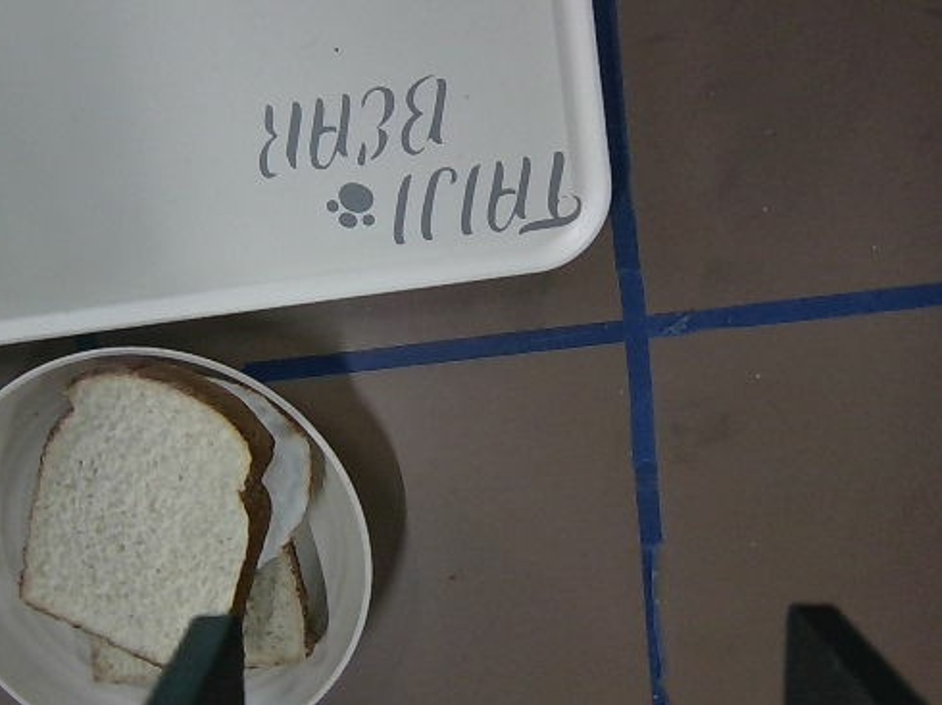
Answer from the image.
- What is the distance that the fingertips are from the bread @ 150,517, in mm? No need to be exact. Number only.
= 263
- Need depth of the plate @ 29,652 from the camera. Use mm. No need to be exact. Number only.
= 426
- How should I move, left or right, to get my gripper in line with the plate @ 29,652?
= left
- To get the plate @ 29,652 straight ahead of the gripper, up or down in its camera view?
= down
